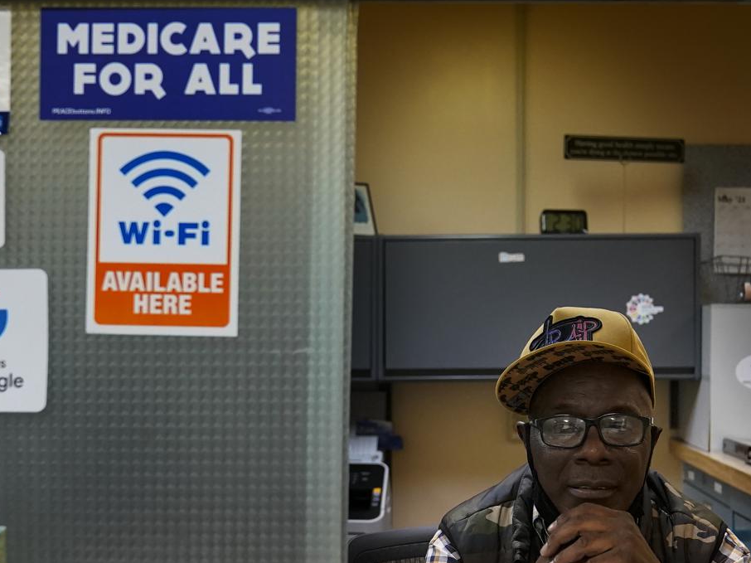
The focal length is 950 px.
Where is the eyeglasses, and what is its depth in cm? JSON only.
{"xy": [579, 429], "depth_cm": 117.3}
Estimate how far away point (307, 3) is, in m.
0.753
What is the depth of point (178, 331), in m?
0.747
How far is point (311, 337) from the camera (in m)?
0.744
